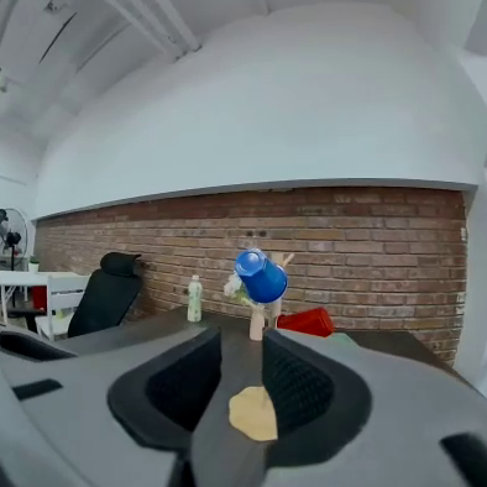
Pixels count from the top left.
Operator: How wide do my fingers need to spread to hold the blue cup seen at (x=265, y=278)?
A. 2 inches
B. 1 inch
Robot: A. 2 inches
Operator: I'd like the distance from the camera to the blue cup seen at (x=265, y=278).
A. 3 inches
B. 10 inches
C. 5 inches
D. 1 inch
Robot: B. 10 inches
